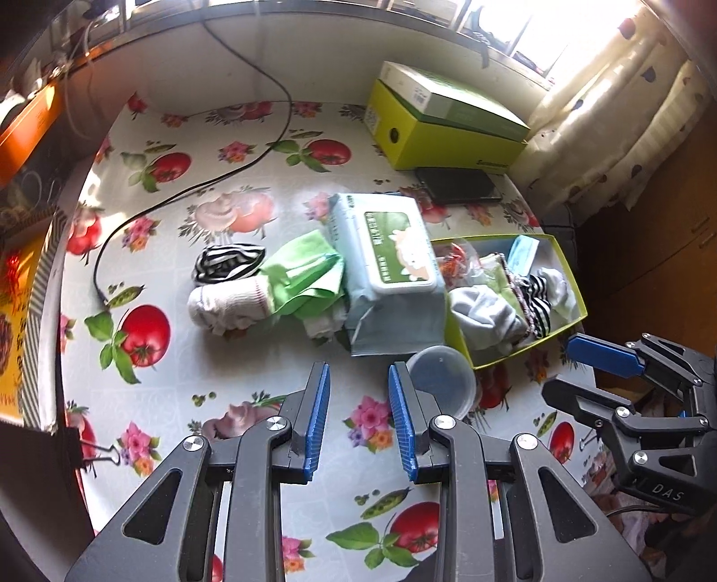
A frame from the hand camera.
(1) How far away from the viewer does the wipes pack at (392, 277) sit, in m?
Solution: The depth is 0.233 metres.
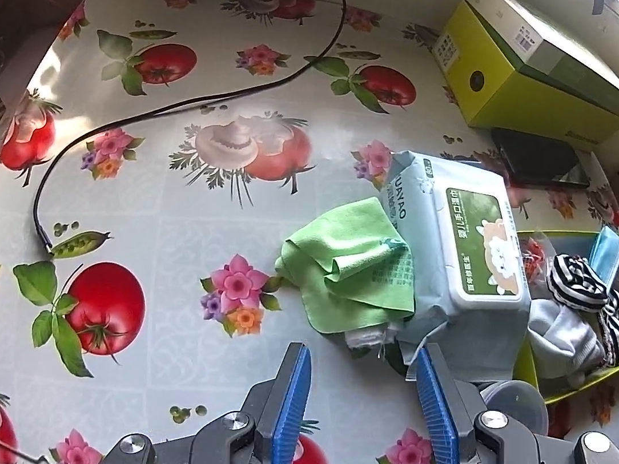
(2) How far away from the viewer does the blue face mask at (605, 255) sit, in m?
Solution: The depth is 0.312 metres.
